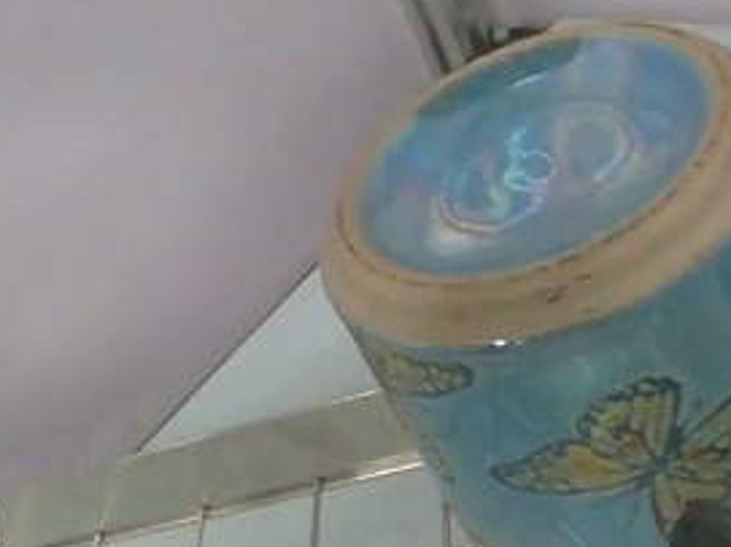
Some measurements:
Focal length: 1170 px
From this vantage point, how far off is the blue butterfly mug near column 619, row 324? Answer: 18.3 centimeters
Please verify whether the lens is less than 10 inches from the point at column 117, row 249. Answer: No
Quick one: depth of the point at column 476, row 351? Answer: 18.8 centimeters
